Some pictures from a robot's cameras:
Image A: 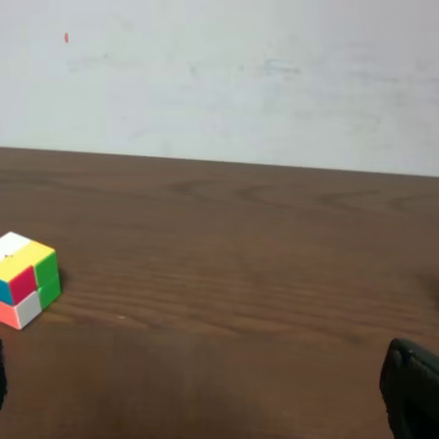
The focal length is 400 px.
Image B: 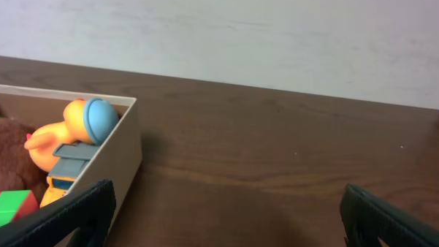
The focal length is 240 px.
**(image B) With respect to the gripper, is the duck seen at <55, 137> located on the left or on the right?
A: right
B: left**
B

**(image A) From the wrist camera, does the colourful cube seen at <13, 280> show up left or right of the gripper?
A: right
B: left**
B

